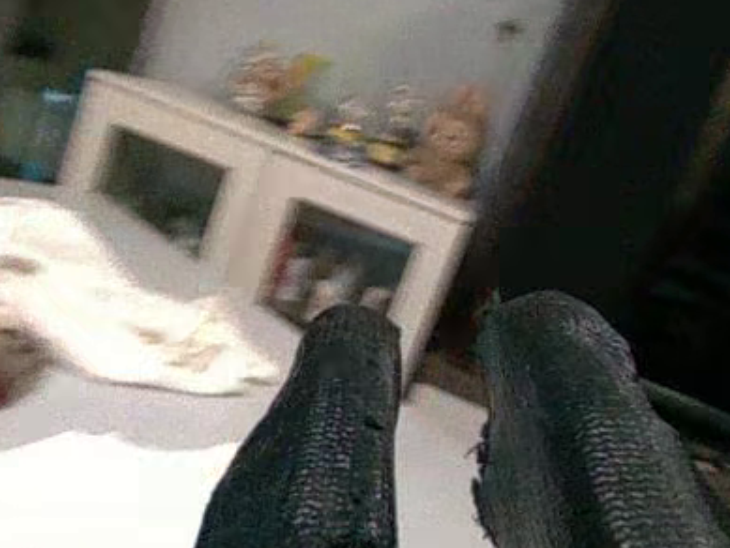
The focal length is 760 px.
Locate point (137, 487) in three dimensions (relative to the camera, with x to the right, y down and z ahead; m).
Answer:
(-0.161, 0.151, 0.544)

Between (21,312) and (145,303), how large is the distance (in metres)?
0.157

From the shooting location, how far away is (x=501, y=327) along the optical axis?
0.088 meters

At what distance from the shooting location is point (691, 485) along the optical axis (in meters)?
0.063

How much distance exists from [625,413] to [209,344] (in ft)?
2.425

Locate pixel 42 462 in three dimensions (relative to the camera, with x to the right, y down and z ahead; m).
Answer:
(-0.221, 0.129, 0.527)

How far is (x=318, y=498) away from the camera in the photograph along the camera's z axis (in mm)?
62

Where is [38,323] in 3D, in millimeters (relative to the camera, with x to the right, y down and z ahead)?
(-293, 44, 685)

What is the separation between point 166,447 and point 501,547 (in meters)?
0.586

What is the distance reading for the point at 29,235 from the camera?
3.052ft

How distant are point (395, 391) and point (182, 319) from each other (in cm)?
75.8

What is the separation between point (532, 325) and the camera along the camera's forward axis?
0.277 feet

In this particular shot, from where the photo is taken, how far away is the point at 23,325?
0.683 meters

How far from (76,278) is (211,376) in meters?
0.191

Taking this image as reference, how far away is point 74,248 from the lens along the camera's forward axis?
949 millimetres

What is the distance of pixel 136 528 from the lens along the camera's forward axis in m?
0.506

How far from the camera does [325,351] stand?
0.271 ft

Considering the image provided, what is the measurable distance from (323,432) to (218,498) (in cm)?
1.1
